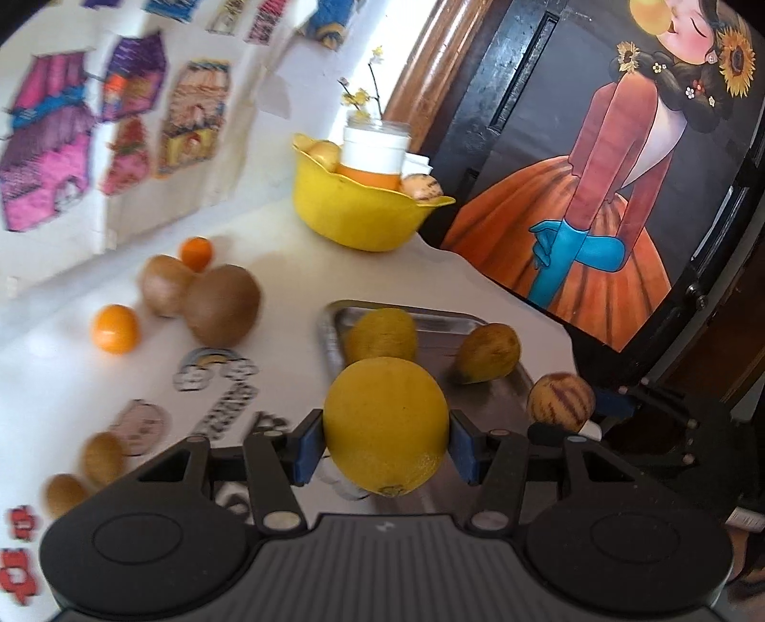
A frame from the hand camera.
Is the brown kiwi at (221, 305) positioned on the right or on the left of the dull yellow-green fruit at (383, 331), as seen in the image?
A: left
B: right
A
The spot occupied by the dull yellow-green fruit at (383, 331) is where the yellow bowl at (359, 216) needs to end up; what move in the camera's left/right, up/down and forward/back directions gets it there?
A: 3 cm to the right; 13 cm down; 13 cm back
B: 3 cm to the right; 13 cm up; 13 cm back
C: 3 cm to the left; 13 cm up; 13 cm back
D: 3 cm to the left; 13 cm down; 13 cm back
A
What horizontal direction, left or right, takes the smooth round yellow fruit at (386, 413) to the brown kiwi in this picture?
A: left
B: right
A
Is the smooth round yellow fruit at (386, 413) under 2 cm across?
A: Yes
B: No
B
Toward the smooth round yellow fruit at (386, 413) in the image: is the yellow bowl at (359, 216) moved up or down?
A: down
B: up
A
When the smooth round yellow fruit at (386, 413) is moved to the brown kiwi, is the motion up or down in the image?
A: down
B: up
B
